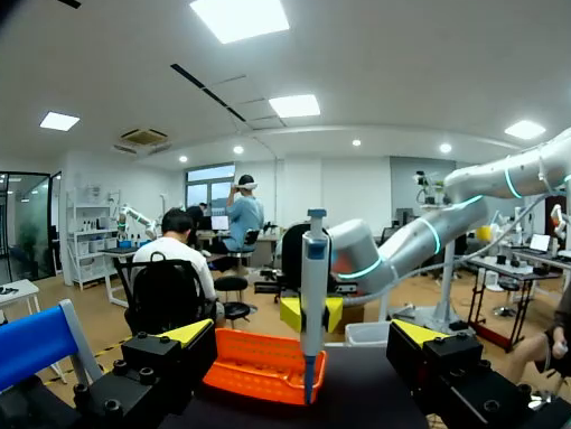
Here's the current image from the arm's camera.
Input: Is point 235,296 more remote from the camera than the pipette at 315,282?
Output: yes
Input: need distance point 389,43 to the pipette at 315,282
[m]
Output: It comes to 2.25 m.
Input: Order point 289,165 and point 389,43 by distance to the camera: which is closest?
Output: It's point 389,43.
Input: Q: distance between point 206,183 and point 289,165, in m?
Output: Roughly 2.32 m in a straight line.
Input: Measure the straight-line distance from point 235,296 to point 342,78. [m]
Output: Roughly 3.04 m in a straight line.
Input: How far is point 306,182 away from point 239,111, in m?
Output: Around 2.45 m, point to point.
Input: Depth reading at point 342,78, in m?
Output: The depth is 2.28 m.
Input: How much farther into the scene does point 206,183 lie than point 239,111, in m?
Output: Just about 2.91 m.
